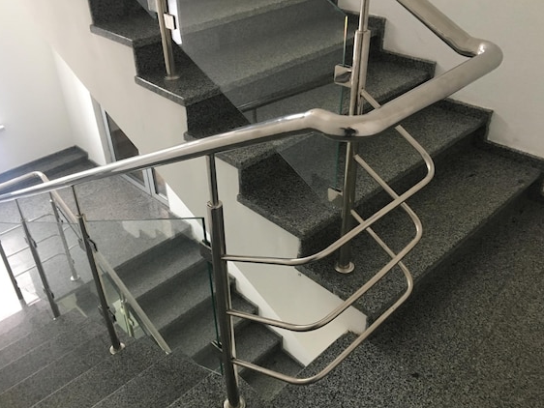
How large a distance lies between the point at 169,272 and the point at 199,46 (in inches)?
34.0

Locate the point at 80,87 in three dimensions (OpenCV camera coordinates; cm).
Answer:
(-215, -131, 532)

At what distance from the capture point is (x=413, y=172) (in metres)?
2.01

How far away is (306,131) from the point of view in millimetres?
861

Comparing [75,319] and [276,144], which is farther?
[75,319]

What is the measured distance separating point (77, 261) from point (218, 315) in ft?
4.59

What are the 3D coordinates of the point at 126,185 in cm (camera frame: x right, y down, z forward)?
(-176, -23, 575)

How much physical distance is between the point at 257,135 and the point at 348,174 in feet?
1.77

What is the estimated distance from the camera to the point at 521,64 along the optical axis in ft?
6.74

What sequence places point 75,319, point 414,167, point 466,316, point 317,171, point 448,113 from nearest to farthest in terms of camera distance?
point 317,171 → point 466,316 → point 414,167 → point 448,113 → point 75,319

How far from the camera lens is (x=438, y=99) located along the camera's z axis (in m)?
0.97

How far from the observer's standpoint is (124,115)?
7.38 ft

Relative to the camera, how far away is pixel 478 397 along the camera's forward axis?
1403 mm

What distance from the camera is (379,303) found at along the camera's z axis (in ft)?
4.97

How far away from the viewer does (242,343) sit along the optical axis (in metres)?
3.96

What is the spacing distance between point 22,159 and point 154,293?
3942mm

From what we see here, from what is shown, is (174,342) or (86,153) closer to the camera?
(174,342)

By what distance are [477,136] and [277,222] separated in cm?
125

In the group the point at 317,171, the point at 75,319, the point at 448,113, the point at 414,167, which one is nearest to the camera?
the point at 317,171

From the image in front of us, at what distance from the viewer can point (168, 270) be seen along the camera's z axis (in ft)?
6.55

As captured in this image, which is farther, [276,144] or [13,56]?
[13,56]

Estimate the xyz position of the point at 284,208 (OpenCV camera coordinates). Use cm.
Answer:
(4, 1, 166)

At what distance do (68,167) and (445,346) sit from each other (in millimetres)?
5372
